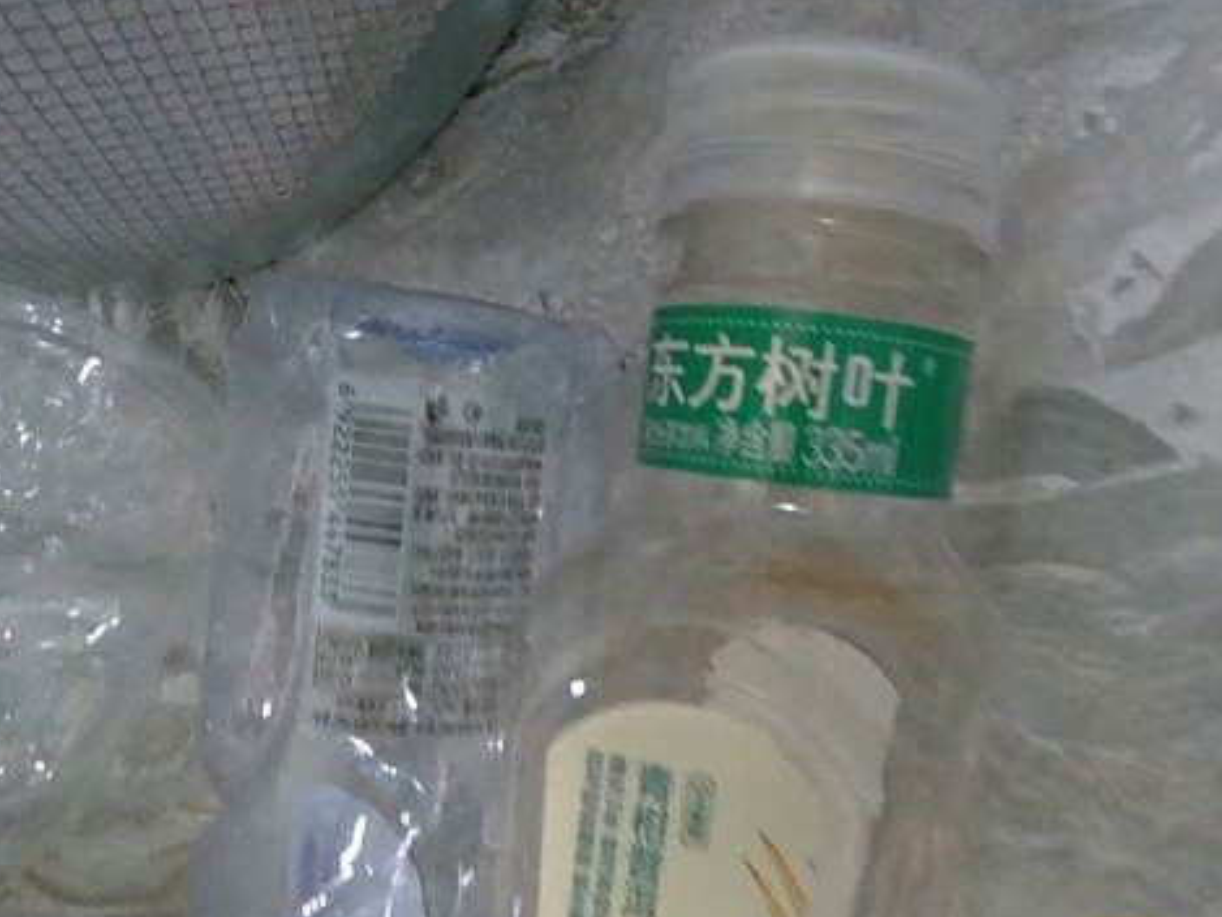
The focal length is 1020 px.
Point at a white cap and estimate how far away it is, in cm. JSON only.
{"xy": [858, 123], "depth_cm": 11.0}
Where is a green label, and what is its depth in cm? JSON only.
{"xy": [819, 399], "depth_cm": 10.9}
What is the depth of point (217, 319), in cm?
19.2
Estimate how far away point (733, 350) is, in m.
0.11
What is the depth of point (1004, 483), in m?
0.15
